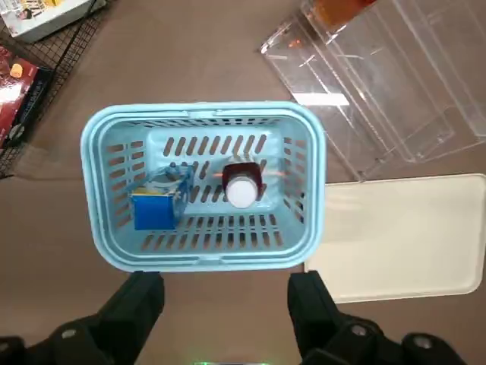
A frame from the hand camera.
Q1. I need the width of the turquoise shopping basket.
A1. 12.6 inches.

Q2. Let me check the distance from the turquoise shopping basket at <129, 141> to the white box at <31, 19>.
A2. 9.7 inches.

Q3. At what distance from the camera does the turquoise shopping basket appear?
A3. 18.8 inches.

